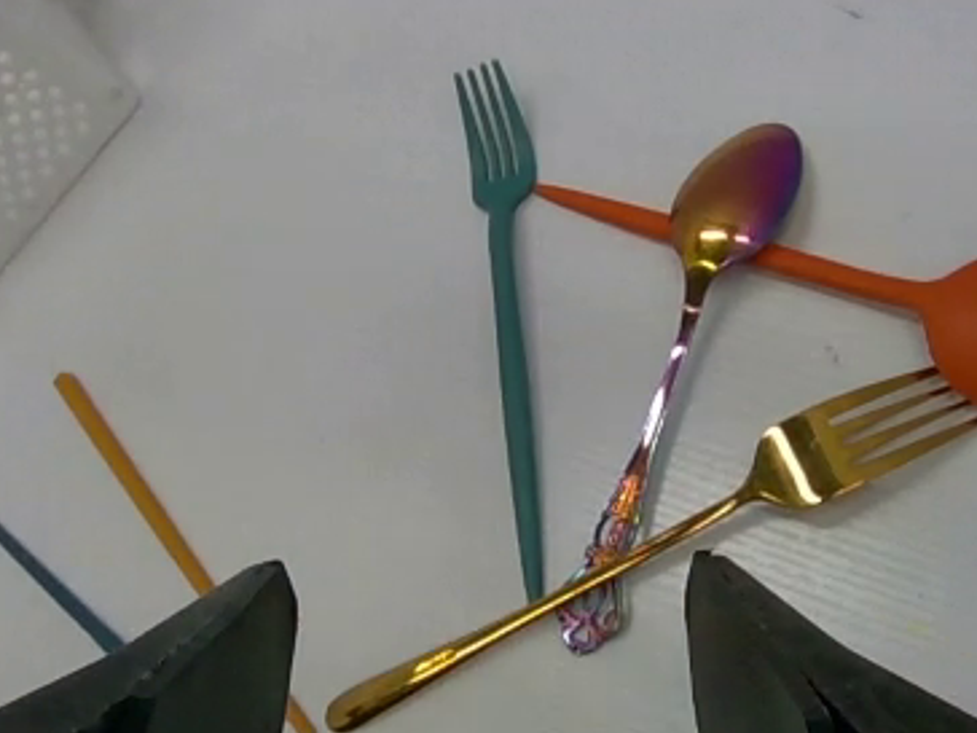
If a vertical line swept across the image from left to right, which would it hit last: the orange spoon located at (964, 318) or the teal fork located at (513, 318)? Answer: the orange spoon
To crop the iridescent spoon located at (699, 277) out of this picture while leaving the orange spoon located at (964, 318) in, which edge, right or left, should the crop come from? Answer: left
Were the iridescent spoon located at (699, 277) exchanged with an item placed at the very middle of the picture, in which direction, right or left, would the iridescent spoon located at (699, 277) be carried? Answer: left
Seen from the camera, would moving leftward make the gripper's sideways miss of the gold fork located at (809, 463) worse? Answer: yes
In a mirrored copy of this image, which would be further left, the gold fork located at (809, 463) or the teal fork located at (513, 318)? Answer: the gold fork
